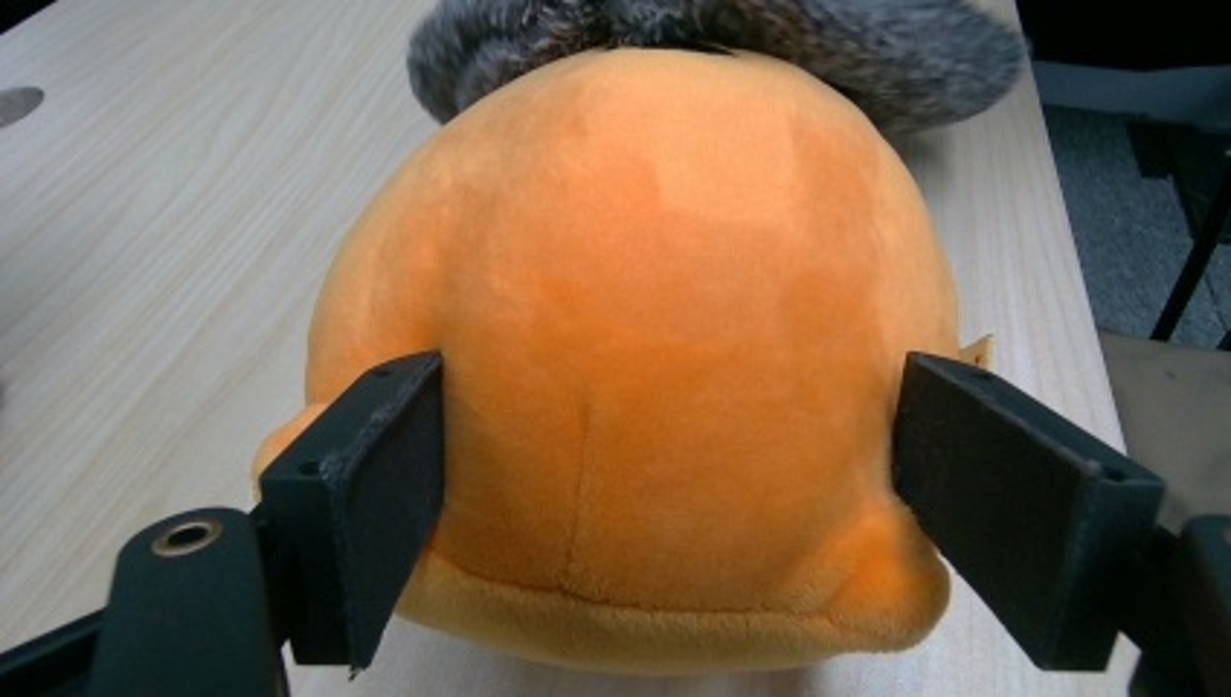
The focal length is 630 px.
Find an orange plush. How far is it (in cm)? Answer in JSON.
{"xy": [648, 242], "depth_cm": 8.1}
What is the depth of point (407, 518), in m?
0.07
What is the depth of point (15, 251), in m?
0.26
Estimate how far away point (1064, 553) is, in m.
0.06
